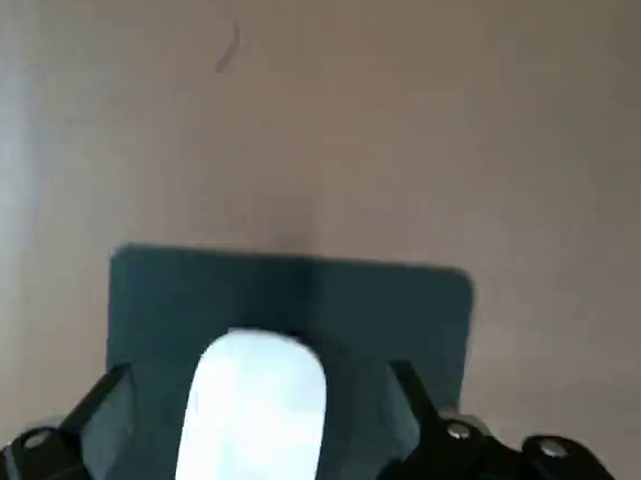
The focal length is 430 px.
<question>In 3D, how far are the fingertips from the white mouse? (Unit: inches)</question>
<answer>1.0</answer>
